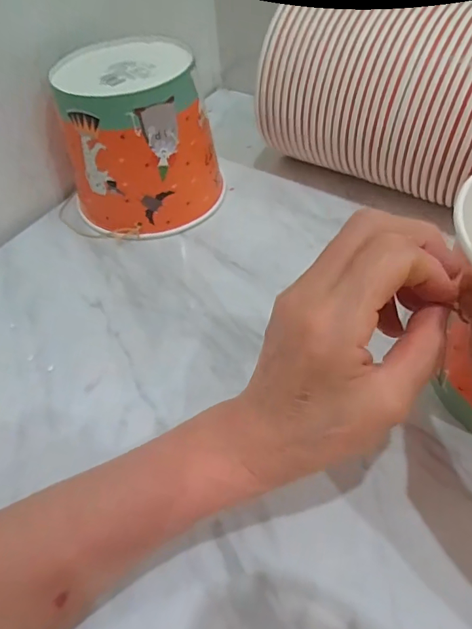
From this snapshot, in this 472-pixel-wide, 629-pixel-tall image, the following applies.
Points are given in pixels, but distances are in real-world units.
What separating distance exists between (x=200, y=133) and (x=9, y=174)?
20.1 centimetres

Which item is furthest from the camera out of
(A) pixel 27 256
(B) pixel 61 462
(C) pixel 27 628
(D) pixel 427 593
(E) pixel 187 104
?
(A) pixel 27 256

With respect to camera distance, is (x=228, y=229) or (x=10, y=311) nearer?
(x=10, y=311)

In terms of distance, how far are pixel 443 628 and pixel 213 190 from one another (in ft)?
1.310

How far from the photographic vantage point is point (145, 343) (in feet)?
1.247

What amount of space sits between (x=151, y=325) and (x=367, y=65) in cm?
32.9

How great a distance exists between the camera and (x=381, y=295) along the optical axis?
0.189m

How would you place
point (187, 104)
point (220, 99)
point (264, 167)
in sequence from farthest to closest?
point (220, 99) > point (264, 167) > point (187, 104)

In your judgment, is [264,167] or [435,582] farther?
[264,167]

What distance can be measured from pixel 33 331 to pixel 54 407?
8.3 cm

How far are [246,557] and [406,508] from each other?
0.103 meters

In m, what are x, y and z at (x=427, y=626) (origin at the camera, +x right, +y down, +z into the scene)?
(0.102, 0.166, 0.248)

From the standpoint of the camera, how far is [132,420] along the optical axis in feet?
1.112

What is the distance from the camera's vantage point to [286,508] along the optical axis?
11.56 inches

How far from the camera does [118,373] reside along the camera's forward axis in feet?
1.199

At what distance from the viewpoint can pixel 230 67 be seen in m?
0.651

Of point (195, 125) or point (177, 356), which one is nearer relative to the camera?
point (177, 356)

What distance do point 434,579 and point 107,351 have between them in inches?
10.77

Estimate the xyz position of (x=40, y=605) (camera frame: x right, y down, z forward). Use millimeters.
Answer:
(-93, 139, 222)

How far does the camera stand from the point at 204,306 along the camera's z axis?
40.4 centimetres

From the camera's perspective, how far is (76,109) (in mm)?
388

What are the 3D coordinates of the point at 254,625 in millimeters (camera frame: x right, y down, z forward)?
(10, 171, 255)

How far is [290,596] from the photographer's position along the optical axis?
261 millimetres
